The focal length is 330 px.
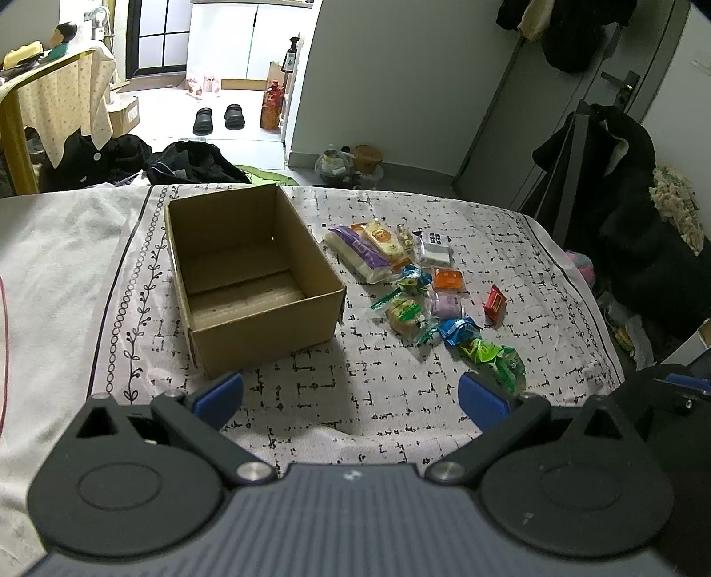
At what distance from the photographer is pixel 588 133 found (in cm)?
49.2

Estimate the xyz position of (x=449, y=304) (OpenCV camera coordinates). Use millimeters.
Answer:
(138, 10, 448)

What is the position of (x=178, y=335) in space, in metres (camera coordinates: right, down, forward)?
(-0.197, 0.045, 0.340)

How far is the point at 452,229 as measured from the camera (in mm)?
596

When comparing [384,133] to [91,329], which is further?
[384,133]

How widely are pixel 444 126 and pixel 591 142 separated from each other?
1.05 meters

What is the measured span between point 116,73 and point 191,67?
934 millimetres

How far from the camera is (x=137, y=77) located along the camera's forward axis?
200.4 centimetres

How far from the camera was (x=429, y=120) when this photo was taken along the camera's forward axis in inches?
54.95

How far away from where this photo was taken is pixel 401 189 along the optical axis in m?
1.55

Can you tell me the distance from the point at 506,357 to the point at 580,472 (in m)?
0.38

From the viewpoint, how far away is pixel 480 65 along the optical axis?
1.17 metres

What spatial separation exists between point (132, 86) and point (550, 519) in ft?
10.48

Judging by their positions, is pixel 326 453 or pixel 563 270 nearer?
pixel 326 453

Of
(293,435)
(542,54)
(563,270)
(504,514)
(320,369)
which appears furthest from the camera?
(542,54)

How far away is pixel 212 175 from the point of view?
3.365ft

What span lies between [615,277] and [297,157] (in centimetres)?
135.0

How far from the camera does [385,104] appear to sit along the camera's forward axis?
1.31 m

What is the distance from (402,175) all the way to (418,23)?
0.79 metres

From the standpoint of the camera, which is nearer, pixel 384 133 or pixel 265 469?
pixel 265 469

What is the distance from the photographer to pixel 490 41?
1062 mm

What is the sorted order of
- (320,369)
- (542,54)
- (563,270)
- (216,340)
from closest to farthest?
1. (216,340)
2. (320,369)
3. (563,270)
4. (542,54)

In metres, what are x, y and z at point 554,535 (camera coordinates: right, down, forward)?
(0.033, 0.039, 0.035)
